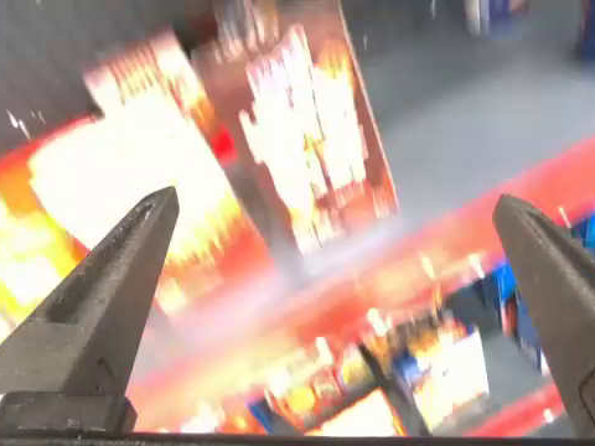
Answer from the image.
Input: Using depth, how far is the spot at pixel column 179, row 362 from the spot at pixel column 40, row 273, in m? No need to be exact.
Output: 0.11
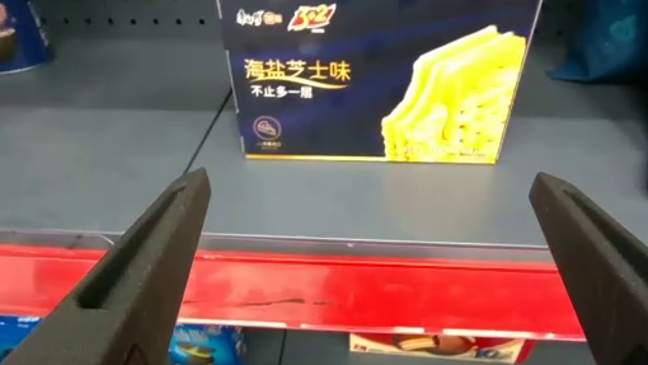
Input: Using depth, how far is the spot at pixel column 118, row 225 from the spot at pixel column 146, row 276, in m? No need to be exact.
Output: 0.17
